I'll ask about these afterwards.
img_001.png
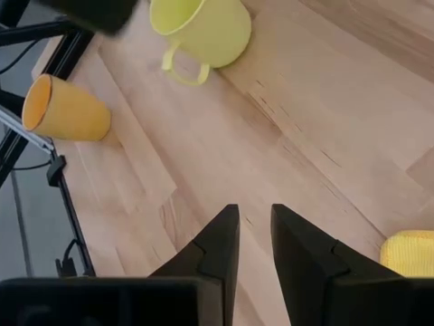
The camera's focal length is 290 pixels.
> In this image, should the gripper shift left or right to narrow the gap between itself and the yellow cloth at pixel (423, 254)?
Right.
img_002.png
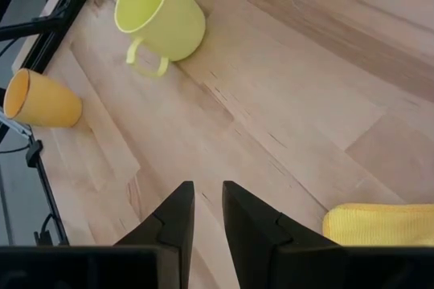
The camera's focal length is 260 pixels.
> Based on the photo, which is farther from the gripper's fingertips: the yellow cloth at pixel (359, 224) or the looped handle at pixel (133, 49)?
The looped handle.
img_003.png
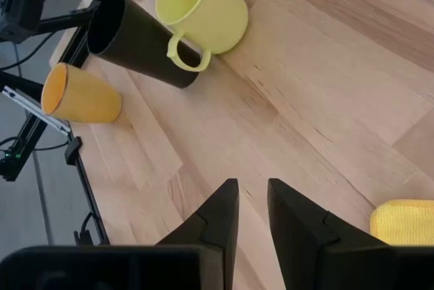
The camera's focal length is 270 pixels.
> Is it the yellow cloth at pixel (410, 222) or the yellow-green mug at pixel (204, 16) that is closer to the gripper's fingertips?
The yellow cloth.
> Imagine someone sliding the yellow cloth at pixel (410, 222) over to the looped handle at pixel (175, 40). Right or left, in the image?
Left.
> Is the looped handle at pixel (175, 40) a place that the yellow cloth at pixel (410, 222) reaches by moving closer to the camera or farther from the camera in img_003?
Farther.
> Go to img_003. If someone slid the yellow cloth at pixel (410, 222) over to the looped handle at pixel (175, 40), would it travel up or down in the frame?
Up.
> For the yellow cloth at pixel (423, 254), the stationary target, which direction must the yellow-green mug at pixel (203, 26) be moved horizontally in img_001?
Right.
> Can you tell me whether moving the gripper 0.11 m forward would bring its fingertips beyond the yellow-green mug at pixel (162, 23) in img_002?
No.
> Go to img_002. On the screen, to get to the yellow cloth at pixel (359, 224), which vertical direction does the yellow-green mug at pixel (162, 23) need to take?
Down.
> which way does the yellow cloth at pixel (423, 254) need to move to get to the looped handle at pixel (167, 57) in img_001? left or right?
Left.
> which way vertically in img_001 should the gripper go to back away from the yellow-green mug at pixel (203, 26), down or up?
Down.
